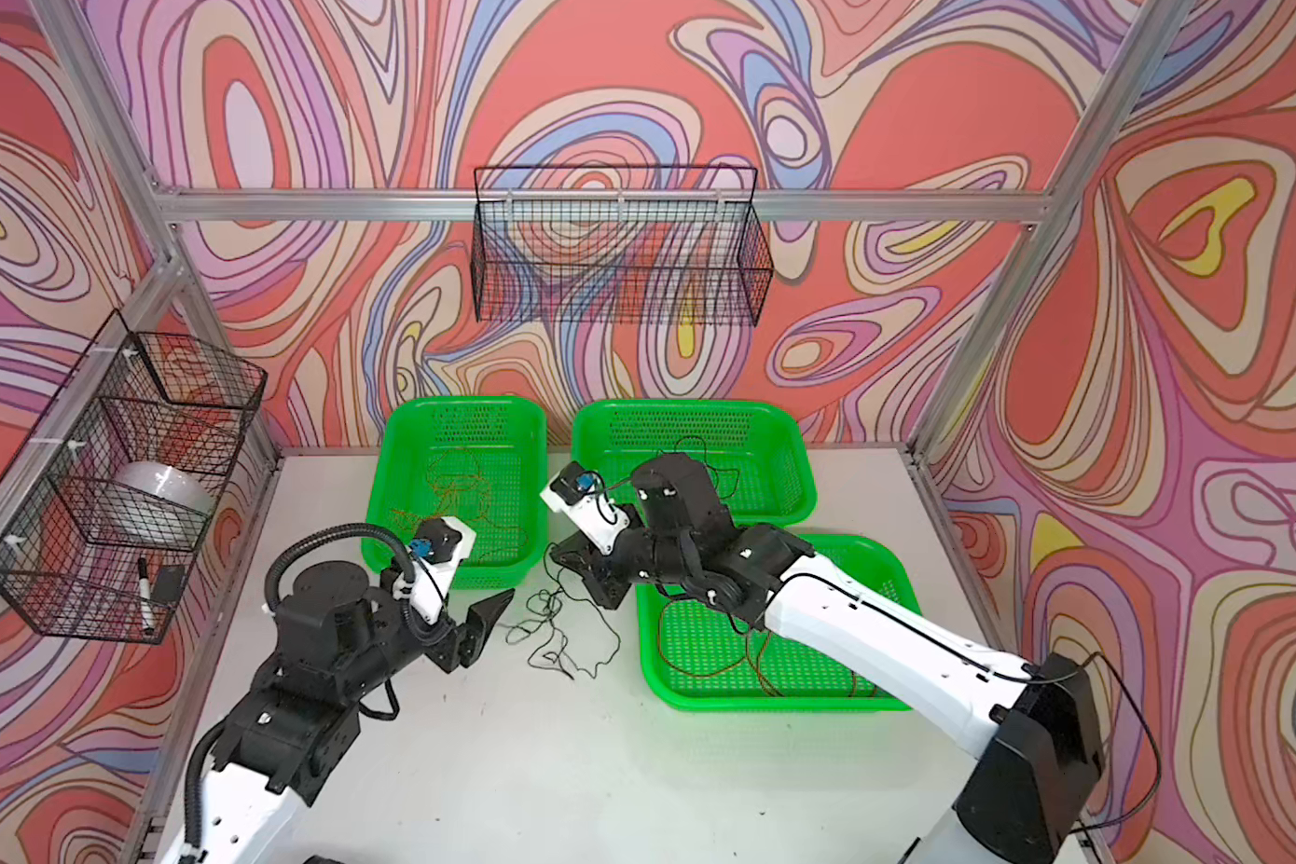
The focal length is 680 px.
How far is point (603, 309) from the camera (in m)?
1.091
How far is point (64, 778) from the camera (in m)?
0.756
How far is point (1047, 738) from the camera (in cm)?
43.4
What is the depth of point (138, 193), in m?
0.881
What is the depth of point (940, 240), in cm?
100.4
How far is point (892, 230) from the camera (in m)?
0.996
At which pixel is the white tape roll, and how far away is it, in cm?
(149, 496), 70.7 cm
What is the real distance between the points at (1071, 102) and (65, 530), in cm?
128.8
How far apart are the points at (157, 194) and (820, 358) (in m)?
1.008
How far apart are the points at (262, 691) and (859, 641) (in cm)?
45.7
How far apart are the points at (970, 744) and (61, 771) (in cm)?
88.5
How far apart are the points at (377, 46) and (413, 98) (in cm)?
6.5
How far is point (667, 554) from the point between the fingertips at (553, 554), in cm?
17.3
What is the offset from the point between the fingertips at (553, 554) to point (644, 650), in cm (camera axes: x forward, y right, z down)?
9.7, 11.5, 12.9
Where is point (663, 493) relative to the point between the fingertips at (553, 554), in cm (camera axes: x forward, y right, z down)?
-17.5, 10.1, -6.3
